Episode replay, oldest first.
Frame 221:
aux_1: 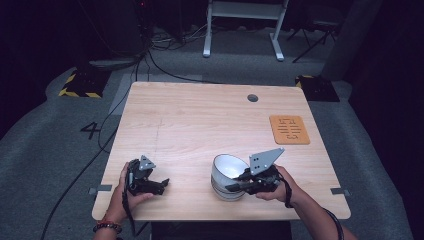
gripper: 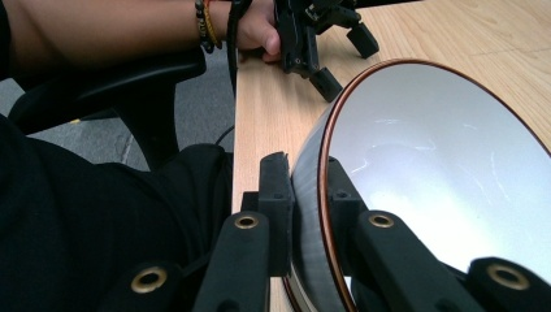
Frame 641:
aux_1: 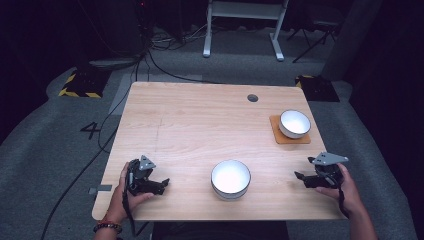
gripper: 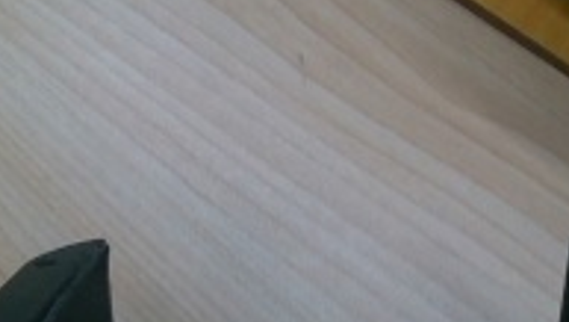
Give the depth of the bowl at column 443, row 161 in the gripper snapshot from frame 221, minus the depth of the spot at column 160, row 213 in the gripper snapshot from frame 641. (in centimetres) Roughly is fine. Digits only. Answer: 2
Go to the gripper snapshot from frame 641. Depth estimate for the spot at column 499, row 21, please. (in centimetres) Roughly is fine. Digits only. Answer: 19
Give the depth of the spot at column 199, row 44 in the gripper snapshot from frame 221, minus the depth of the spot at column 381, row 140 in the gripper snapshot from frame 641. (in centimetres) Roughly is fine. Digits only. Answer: 21
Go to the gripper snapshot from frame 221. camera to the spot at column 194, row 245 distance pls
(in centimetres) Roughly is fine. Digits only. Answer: 27
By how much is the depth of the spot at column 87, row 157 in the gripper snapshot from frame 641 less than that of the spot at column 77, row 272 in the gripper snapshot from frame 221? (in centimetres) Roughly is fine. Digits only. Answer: 4
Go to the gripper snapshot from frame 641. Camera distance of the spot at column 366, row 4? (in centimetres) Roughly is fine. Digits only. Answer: 18
